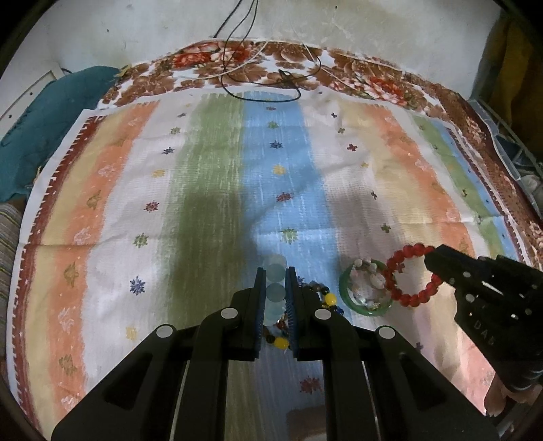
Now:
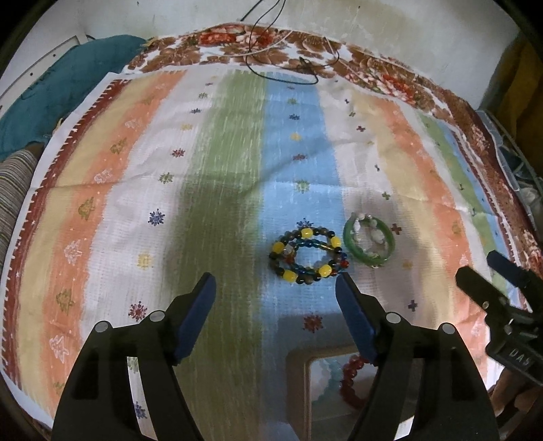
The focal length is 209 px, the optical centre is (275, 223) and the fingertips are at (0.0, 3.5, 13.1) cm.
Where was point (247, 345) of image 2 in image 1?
[244, 412]
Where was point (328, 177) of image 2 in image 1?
[318, 218]
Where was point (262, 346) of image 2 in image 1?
[259, 412]
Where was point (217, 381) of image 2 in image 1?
out of view
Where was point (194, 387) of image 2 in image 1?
out of view
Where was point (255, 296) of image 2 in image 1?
[247, 365]
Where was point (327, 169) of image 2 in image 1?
[317, 208]
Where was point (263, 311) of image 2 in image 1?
[256, 378]
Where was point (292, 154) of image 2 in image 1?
[276, 194]
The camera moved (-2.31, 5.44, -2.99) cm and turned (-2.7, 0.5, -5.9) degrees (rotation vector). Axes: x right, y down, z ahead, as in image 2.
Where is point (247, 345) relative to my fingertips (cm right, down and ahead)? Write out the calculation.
Match in image 1: (244, 412)
Lens distortion: too large to triangulate
Depth by eye ~ 17.8 cm
Right of the camera ~ -2.7 cm
Down from the camera ~ 11.9 cm
From the fingertips = (right, down, depth) - fingertips = (-2.7, 11.9, 17.8) - (0.0, 3.5, 13.1) = (-2.7, 8.4, 4.7) cm
Between the fingers? no
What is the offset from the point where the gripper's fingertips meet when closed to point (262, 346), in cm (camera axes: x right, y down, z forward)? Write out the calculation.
Match in image 1: (259, 412)
Lens distortion: too large to triangulate
Depth by eye ~ 18.1 cm
Right of the camera ~ -1.3 cm
Down from the camera ~ 12.2 cm
From the fingertips = (right, down, depth) - fingertips = (-1.3, 12.2, 18.1) - (0.0, 3.5, 13.1) = (-1.3, 8.7, 5.0) cm
Between the fingers? no
